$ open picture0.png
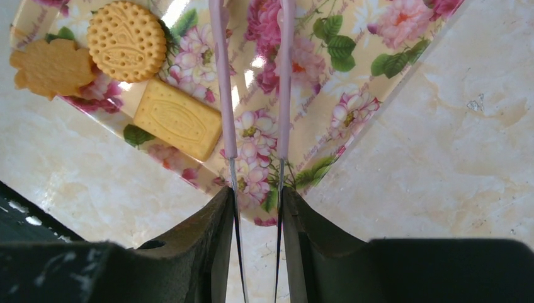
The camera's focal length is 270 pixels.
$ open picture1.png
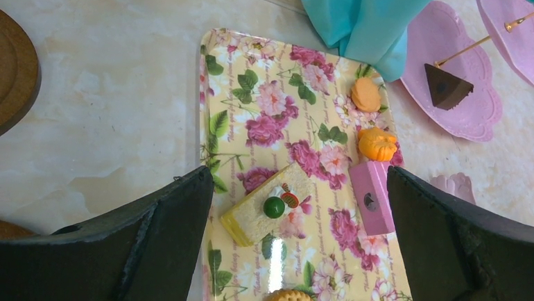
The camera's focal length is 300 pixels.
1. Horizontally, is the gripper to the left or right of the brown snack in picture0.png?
right
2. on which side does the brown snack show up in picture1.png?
right
